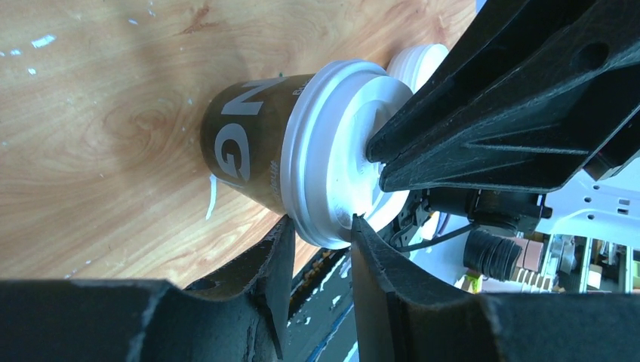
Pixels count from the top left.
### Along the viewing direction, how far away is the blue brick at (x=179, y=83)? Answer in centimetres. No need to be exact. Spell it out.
no blue brick in this image

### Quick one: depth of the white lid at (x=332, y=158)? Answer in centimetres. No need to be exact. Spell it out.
twelve centimetres

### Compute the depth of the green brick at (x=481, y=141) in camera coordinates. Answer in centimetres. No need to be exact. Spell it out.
no green brick visible

